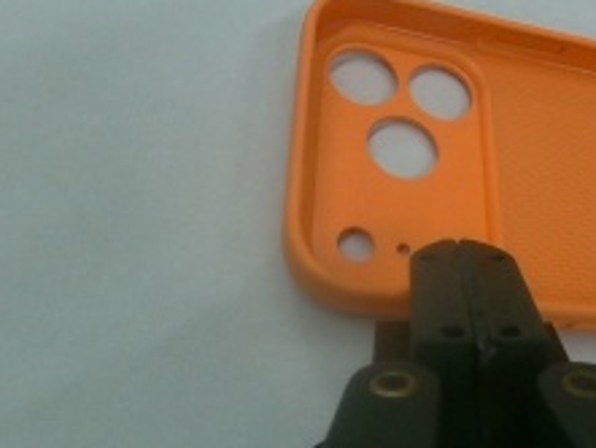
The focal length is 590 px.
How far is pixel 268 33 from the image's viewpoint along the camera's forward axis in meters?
0.149

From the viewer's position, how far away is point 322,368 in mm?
116

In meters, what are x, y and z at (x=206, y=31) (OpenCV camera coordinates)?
(-0.021, -0.046, 0.148)

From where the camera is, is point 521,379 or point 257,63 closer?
point 521,379

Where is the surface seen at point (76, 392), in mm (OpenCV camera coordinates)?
(-39, 30, 111)

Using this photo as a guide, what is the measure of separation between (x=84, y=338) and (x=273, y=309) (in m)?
0.035

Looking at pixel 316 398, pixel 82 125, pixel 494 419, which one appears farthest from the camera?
pixel 82 125

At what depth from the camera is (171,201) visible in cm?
12.8

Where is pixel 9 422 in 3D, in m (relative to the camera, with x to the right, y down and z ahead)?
(-0.049, 0.034, 0.108)

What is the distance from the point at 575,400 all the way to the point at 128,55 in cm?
12.1

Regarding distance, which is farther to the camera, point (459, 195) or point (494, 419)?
point (459, 195)

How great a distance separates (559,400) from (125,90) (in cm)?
11.3

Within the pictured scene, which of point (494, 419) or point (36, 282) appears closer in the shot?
point (494, 419)

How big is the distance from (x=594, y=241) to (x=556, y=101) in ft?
0.139

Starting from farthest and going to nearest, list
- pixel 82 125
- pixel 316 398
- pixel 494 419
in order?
pixel 82 125
pixel 316 398
pixel 494 419

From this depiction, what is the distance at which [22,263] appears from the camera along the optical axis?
0.395 ft

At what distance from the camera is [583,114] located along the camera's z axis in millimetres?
142

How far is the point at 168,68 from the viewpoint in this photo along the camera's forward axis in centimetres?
14.2

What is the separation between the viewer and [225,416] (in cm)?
11.1

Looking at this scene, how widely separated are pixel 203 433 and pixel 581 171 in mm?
101

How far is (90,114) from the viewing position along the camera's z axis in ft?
0.443

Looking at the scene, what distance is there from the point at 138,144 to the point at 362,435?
9.2 centimetres

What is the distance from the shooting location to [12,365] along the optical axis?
112 mm
